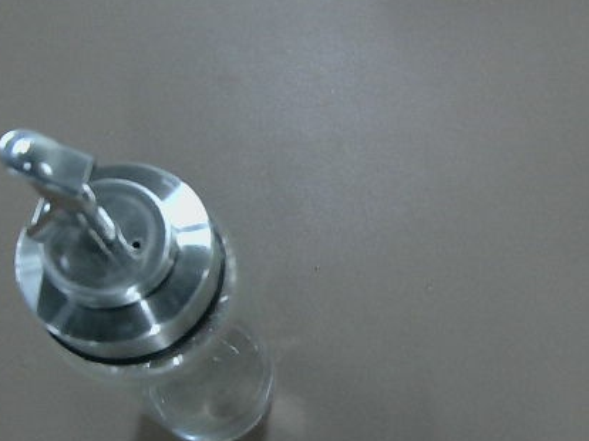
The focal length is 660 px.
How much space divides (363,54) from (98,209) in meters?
0.26

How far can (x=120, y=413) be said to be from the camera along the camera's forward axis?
12.20 inches

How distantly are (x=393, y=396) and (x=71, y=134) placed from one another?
22.6cm

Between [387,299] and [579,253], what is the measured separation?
4.09 inches

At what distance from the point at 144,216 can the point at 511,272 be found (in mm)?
224

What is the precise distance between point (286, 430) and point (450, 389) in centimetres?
8.1

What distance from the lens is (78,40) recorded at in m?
0.40

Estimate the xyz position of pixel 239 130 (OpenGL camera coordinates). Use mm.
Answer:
(-31, 51, -373)

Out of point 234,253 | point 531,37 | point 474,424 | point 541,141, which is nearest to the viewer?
point 474,424

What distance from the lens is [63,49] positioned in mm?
397

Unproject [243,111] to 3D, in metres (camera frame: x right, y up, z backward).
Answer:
(-0.029, 0.062, -0.378)

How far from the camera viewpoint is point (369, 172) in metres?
0.36

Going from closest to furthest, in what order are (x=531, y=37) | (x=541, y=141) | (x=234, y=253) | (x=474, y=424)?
(x=474, y=424)
(x=234, y=253)
(x=541, y=141)
(x=531, y=37)

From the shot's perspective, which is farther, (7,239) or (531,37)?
(531,37)

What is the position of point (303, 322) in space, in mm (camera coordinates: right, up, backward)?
(5, -51, -327)

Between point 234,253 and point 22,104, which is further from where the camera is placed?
point 22,104

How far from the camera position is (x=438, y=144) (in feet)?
1.21

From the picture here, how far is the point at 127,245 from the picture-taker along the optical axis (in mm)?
170

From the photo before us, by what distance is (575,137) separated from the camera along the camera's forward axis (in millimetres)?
368

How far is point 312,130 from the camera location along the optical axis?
0.37 metres

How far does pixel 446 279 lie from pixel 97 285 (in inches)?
8.32

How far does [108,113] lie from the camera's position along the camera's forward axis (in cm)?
37.8

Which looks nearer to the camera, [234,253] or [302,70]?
[234,253]
